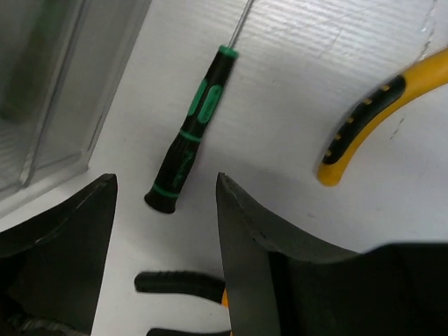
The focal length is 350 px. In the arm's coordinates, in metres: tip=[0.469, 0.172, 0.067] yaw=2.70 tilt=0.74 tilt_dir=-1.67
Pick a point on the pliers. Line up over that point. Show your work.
Pliers: at (386, 109)
Where the gripper would land: (191, 161)
Offset right in the picture ≈ 0.091 m
Offset up in the picture ≈ 0.032 m
Picture right, in the arm's axes = (cos(yaw), sin(yaw)) = (cos(2.70), sin(2.70)) = (-0.904, 0.427)
Picture up, in the arm's axes = (-sin(yaw), cos(yaw)) = (-0.427, -0.904)
Move = offset right × picture right + offset up × picture up = 0.091 × (-0.904, 0.427) + 0.032 × (-0.427, -0.904) = (-0.096, 0.010) m
Target = tip + move = (0.469, 0.172) + (-0.096, 0.010) = (0.373, 0.182) m
Length of the move = √((-0.096)² + 0.010²) = 0.097 m
Lined up before the move (within 0.02 m)? 0.097 ≥ 0.02, so no
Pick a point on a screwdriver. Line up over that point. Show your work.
Screwdriver: at (202, 117)
Where the gripper would land: (191, 161)
Offset right in the picture ≈ 0.005 m
Offset up in the picture ≈ 0.024 m
Picture right, in the arm's axes = (cos(yaw), sin(yaw)) = (cos(2.70), sin(2.70)) = (-0.904, 0.427)
Picture up, in the arm's axes = (-sin(yaw), cos(yaw)) = (-0.427, -0.904)
Move = offset right × picture right + offset up × picture up = 0.005 × (-0.904, 0.427) + 0.024 × (-0.427, -0.904) = (-0.015, -0.020) m
Target = tip + move = (0.469, 0.172) + (-0.015, -0.020) = (0.454, 0.152) m
Length of the move = √((-0.015)² + (-0.020)²) = 0.025 m
Lined up before the move (within 0.02 m)? 0.025 ≥ 0.02, so no
